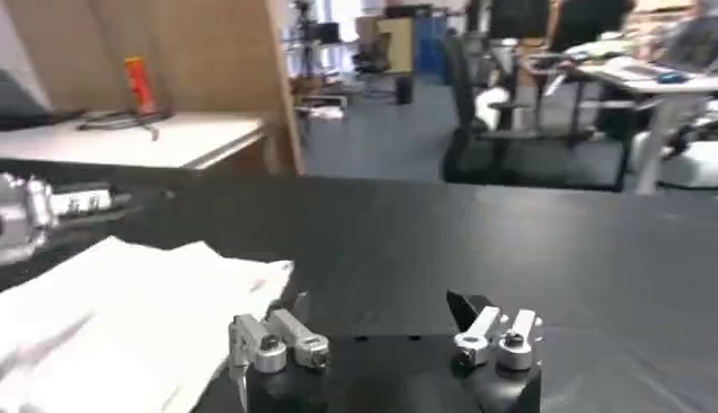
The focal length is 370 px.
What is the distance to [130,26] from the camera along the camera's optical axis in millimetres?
1564

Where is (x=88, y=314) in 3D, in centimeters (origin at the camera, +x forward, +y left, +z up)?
(35.8, 26.6, -10.6)

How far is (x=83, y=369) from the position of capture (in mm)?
304

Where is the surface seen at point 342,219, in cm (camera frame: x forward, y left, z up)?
(55.6, 2.5, -2.0)

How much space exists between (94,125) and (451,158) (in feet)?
4.77

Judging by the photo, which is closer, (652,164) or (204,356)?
(204,356)

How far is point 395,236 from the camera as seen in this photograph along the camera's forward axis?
502mm

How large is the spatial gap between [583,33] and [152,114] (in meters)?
3.13

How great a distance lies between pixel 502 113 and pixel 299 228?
5.423ft

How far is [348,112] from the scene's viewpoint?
17.084 feet

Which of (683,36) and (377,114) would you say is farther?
(377,114)

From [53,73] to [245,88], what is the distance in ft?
3.76

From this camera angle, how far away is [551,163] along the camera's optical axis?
1.60 meters

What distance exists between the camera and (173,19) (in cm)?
148.4

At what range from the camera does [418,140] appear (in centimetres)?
380.5

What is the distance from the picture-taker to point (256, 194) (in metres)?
0.67

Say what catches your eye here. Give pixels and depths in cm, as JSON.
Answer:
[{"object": "shirt", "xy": [124, 309], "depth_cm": 36.0}]

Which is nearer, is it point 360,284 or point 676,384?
point 676,384
